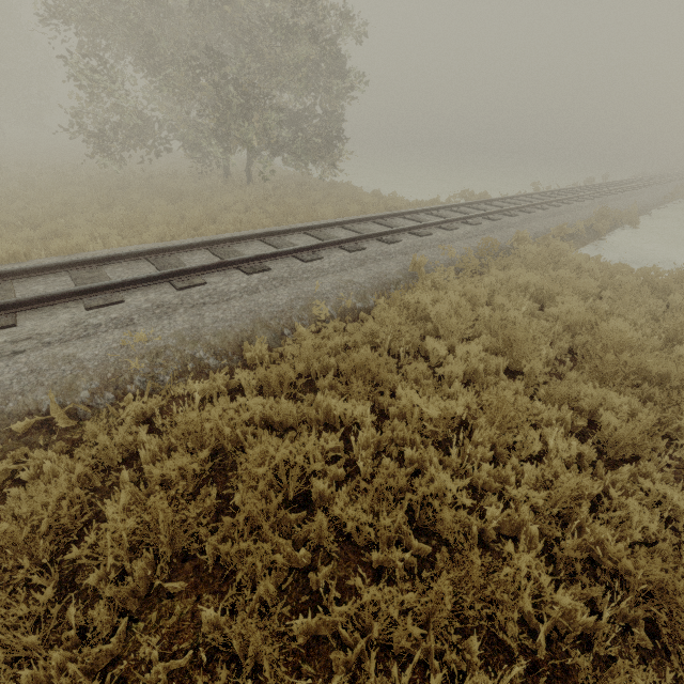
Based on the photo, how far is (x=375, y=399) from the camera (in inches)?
191

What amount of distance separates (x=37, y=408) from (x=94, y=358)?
0.85m

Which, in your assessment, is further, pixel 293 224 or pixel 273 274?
pixel 293 224

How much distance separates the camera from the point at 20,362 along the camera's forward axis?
4.48 m

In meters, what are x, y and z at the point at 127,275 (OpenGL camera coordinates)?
(-4.20, 1.31, -6.70)

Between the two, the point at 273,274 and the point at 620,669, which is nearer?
the point at 620,669

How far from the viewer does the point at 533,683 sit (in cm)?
249

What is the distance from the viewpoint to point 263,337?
5516mm

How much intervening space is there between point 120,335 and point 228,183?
1529cm

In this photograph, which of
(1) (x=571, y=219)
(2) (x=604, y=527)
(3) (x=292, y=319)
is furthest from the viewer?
(1) (x=571, y=219)

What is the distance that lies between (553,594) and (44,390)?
5661mm

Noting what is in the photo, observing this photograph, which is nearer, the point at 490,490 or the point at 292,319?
the point at 490,490

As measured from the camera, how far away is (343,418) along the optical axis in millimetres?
4461

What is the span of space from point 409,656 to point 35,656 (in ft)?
8.86

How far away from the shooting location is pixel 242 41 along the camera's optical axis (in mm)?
12969

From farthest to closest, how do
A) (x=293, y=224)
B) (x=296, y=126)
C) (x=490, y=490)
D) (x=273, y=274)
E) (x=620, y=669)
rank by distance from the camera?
(x=296, y=126) > (x=293, y=224) > (x=273, y=274) > (x=490, y=490) > (x=620, y=669)

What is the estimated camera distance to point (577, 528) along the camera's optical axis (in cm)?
334

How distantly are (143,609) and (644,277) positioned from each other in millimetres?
11572

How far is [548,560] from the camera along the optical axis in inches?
127

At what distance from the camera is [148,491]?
3.33 m

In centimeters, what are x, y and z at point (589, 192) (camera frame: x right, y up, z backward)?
(1352, 815, -1869)

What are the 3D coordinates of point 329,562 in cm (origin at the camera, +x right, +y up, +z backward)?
(-11, -201, -312)

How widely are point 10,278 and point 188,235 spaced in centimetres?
488
